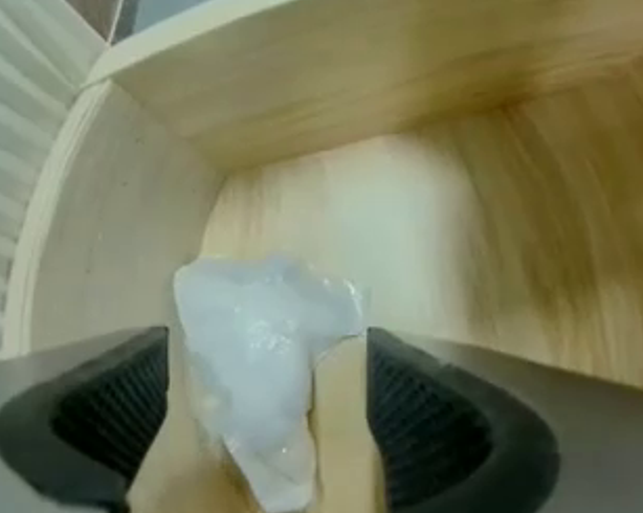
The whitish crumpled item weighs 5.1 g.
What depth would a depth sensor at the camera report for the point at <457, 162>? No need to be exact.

156 millimeters

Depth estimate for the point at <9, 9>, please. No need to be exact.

45 millimeters

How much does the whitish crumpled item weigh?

The whitish crumpled item weighs 5.1 g.

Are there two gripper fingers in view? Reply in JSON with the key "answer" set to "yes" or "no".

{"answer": "yes"}

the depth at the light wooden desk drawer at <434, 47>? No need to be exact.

105 millimeters

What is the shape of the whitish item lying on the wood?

It is an irregular, crumpled lump that narrows toward the bottom.

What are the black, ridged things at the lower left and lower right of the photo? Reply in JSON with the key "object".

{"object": "gripper fingers"}

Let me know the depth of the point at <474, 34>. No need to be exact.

100 millimeters

